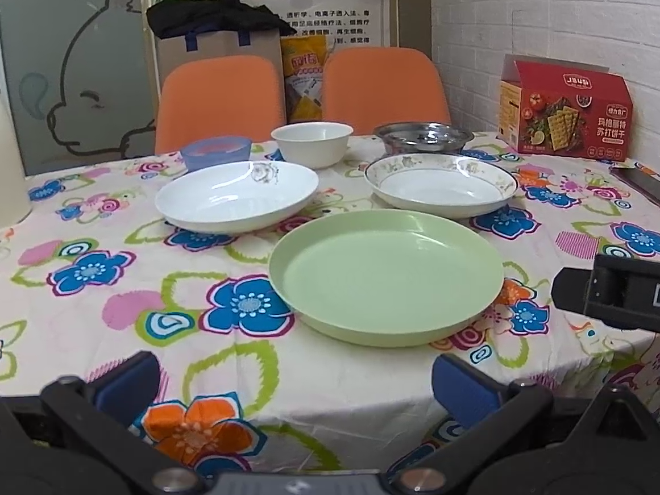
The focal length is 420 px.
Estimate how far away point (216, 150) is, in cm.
60.4
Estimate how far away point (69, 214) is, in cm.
49.6
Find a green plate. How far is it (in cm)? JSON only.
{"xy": [388, 277], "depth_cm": 33.5}
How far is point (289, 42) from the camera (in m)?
1.408
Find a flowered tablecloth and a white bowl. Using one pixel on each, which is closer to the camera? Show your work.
Flowered tablecloth: at (73, 285), depth ≈ 35.1 cm
White bowl: at (312, 144), depth ≈ 54.7 cm
Comparison: 35.1 < 54.7
Closer: flowered tablecloth
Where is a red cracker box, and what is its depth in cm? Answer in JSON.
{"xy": [567, 112], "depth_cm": 57.6}
